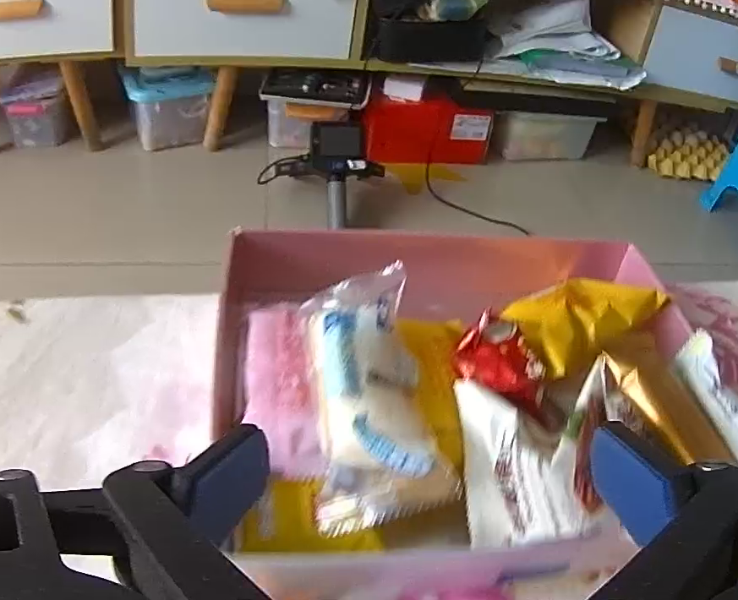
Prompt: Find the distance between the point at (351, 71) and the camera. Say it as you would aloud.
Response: One hundred five centimetres

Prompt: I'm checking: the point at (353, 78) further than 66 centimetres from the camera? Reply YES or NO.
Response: YES

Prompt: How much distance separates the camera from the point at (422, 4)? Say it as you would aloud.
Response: Ninety-three centimetres

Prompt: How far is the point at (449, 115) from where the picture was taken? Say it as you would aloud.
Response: One hundred nine centimetres

